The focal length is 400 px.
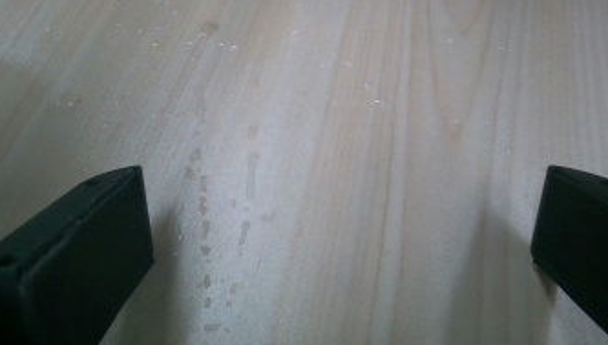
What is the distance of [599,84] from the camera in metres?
0.120

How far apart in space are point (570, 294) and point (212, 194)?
0.279 feet

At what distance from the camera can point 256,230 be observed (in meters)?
0.100

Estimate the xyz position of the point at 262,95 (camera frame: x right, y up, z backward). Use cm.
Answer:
(-1.2, 2.3, -11.7)

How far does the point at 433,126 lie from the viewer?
0.370 feet

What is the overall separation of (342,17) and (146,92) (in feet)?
0.221

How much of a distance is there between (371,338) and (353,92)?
0.220ft

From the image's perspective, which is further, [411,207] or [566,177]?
[411,207]

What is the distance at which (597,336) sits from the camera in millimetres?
91

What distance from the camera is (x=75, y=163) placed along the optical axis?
0.351 feet

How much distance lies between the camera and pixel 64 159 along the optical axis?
0.107 meters

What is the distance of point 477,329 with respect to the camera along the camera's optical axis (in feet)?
0.298

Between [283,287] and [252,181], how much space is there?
2.8 centimetres

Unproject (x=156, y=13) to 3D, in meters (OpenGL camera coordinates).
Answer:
(-0.050, 0.053, -0.130)

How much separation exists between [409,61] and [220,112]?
0.199 ft

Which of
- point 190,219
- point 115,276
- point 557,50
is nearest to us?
point 115,276

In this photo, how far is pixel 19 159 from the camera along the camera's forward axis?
107 millimetres

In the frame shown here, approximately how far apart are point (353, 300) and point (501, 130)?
64mm

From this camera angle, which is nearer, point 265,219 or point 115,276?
point 115,276

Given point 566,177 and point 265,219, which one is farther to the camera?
point 265,219

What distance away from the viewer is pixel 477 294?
3.71 inches

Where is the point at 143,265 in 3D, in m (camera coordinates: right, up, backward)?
(-0.035, -0.020, -0.088)

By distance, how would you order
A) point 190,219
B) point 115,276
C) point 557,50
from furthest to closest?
point 557,50 → point 190,219 → point 115,276
